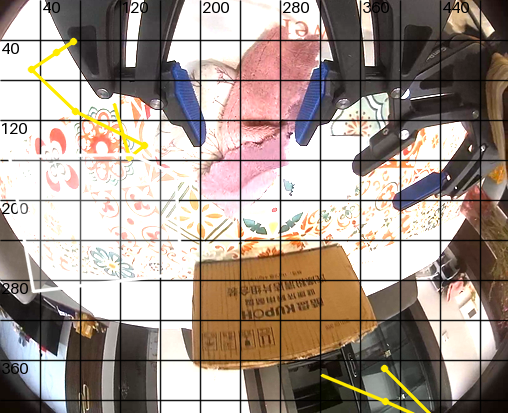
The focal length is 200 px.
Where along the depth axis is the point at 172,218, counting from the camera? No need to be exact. 22 cm
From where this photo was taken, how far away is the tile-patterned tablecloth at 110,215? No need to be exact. 20 cm
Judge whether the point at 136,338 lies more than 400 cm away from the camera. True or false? false
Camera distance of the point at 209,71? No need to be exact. 12 cm
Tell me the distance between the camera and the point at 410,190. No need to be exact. 13 cm
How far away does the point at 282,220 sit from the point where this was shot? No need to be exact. 24 cm
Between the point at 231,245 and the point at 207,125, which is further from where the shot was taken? the point at 231,245
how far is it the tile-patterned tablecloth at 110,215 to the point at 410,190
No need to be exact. 33 cm
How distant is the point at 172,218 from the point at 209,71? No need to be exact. 17 cm
